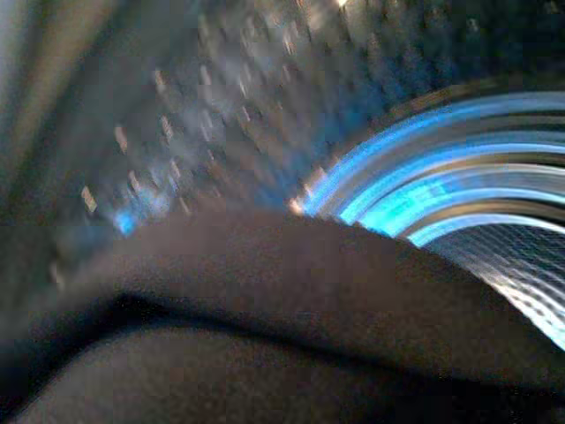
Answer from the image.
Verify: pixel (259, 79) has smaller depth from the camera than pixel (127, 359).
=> no
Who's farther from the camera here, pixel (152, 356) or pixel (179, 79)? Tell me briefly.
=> Between pixel (152, 356) and pixel (179, 79), the one lying at greater depth is pixel (179, 79).
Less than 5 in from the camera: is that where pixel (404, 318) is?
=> yes
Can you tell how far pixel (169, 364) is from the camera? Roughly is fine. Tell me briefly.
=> Pixel (169, 364) is at a depth of 3 in.
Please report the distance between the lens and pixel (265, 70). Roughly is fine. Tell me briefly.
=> The camera sees pixel (265, 70) at a depth of 14 in.
